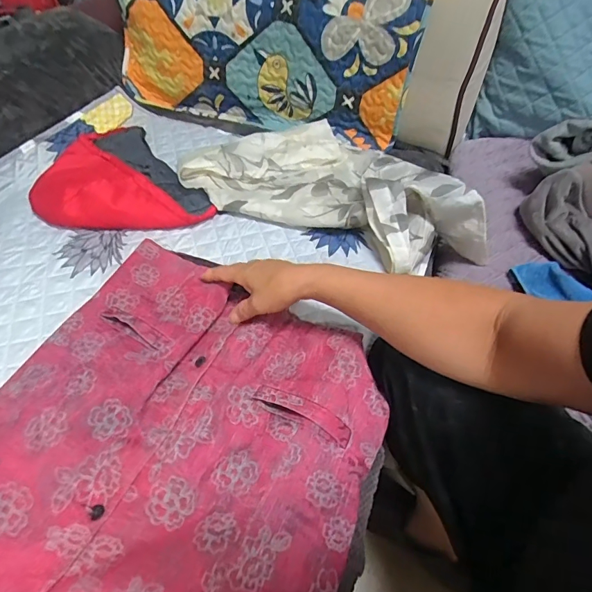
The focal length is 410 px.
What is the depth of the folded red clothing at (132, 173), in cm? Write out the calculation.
Edges: (31, 207), (215, 207)
Actual span ≈ 34.0 cm
Span in pixels = 215 - 31 = 184 px
Depth = focal length · actual span / span in pixels = 410 · 34.0 / 184 = 75.8 cm
